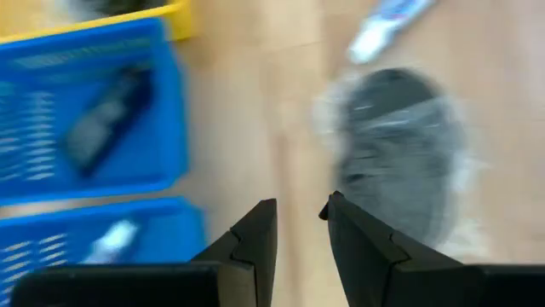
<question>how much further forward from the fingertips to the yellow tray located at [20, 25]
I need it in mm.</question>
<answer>165</answer>
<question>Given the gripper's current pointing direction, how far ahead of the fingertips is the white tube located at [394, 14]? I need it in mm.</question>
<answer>122</answer>
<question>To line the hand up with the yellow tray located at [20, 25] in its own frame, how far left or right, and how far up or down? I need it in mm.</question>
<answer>left: 232, up: 81</answer>
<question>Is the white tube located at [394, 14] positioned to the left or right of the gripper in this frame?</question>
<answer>right</answer>
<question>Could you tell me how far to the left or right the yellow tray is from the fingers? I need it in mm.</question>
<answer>left: 232</answer>
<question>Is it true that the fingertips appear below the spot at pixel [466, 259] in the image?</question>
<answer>no</answer>
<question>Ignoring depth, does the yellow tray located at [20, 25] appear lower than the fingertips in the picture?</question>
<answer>no</answer>
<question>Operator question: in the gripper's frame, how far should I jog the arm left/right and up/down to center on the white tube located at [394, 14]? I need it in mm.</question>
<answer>right: 75, up: 84</answer>
